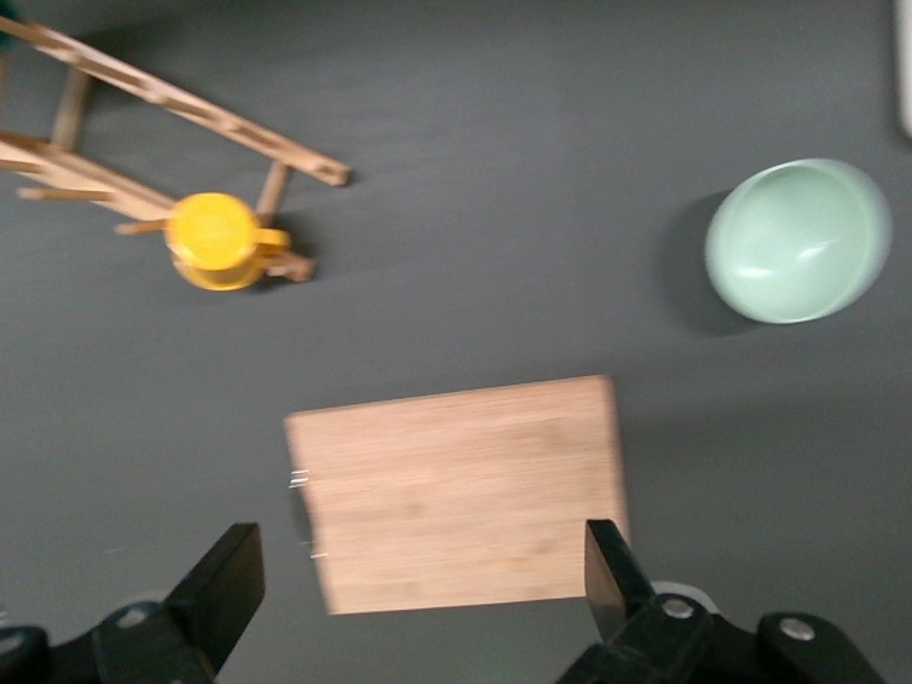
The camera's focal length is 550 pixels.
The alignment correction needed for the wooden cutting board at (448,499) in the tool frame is 3 mm left and 135 mm down.
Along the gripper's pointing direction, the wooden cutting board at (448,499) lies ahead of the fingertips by 410 mm.
